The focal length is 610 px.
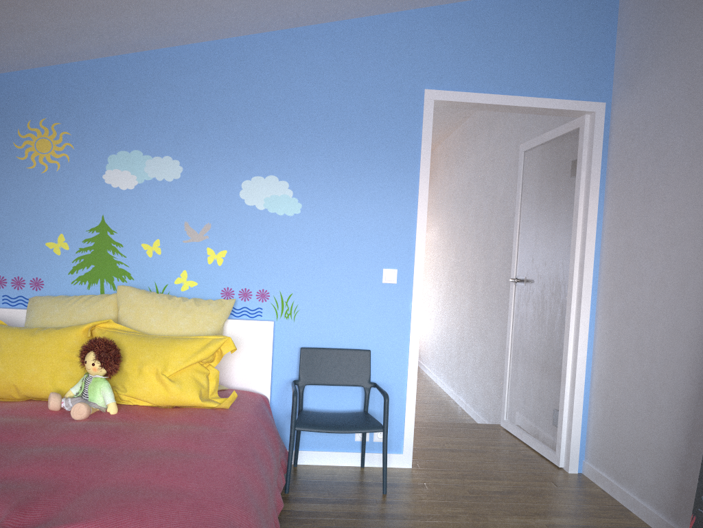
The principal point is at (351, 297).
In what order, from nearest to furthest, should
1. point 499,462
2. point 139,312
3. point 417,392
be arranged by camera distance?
point 139,312
point 499,462
point 417,392

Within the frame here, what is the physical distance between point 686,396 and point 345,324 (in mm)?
1698

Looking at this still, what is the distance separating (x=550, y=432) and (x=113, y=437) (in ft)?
8.62

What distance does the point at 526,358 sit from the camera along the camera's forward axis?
4160mm

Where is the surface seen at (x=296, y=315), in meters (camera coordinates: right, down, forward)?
(-0.31, 0.10, 3.39)

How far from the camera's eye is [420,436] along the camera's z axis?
4.13 meters

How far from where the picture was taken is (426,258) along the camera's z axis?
8.76 metres

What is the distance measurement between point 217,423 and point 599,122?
8.64ft

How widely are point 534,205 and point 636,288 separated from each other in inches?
48.4

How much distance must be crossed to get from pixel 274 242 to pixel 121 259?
835 millimetres

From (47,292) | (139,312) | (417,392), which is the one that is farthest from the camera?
(417,392)

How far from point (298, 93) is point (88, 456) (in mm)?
2187

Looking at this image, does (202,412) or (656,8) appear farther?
(656,8)

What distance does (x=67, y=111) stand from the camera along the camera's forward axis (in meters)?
3.25

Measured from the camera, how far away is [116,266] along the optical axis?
10.9ft

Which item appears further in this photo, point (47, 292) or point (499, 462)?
point (499, 462)

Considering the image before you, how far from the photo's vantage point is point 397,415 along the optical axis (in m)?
3.46

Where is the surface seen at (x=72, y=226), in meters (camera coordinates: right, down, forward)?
(-1.51, -0.38, 3.29)

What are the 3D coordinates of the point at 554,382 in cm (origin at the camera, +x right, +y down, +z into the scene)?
(125, 52, 374)

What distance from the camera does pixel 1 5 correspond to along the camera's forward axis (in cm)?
252

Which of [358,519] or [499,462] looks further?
[499,462]

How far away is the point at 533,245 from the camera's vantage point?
414 centimetres

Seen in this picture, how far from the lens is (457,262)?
6889 mm
